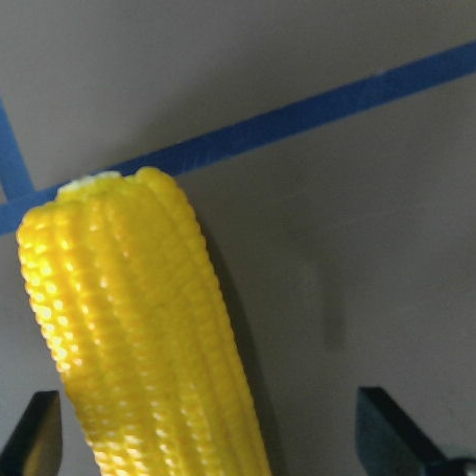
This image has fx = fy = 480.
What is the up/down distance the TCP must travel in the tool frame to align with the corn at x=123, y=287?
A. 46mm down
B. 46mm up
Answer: B.
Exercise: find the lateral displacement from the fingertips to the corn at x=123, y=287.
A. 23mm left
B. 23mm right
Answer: A.
